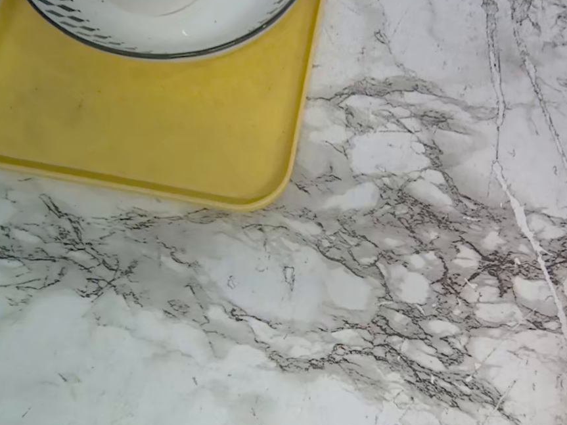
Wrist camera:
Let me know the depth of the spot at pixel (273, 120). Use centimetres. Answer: 32.6 centimetres
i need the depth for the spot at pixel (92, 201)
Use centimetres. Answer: 31.5 centimetres
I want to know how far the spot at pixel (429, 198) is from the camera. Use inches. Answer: 11.9 inches
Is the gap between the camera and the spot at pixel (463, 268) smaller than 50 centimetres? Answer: yes
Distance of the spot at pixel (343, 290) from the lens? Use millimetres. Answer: 282 millimetres
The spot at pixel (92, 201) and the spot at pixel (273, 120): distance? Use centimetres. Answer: 12.9 centimetres
